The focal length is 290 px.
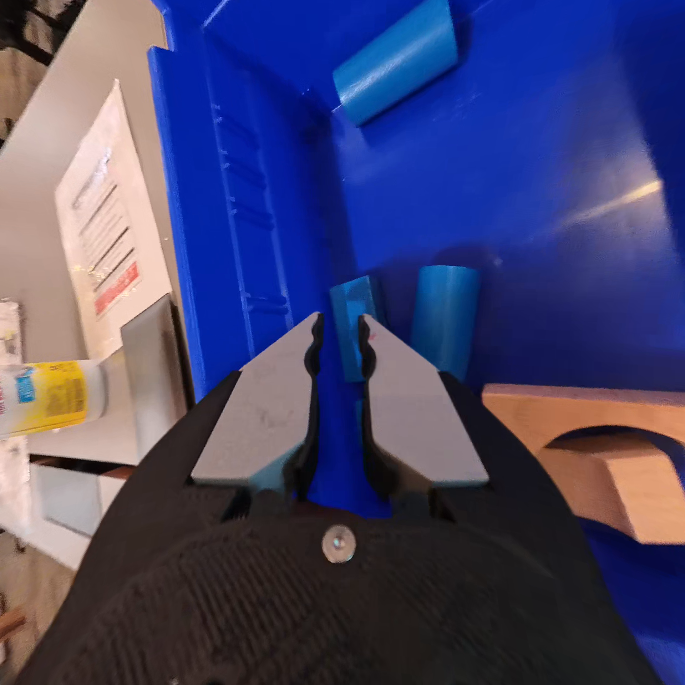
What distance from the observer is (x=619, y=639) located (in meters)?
0.043

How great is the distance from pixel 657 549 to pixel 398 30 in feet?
0.849

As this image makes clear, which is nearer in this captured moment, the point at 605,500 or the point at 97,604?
the point at 97,604

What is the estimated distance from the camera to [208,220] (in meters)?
0.128

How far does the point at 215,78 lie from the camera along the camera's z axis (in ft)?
0.467

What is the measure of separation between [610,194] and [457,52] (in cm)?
11.0

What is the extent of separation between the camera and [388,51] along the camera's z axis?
0.476ft

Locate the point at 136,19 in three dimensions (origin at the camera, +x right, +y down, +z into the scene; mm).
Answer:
(-222, -347, 309)

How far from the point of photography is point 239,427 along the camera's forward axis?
7.5cm

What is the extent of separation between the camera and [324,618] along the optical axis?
42mm

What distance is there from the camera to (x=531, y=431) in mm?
118

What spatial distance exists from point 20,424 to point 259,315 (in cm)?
36.0

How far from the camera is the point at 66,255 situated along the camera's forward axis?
419 millimetres

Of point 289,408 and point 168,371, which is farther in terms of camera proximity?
point 168,371

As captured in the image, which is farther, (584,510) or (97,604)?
(584,510)

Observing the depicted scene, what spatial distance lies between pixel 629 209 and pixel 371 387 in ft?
0.458

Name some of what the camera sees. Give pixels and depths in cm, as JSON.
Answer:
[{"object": "blue bin", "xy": [519, 222], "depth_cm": 14.3}, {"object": "small blue block", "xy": [350, 326], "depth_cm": 17.5}, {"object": "wooden arch", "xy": [593, 456], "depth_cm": 11.2}]

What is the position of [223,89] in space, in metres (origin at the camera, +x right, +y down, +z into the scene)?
(-0.060, -0.128, 0.145)
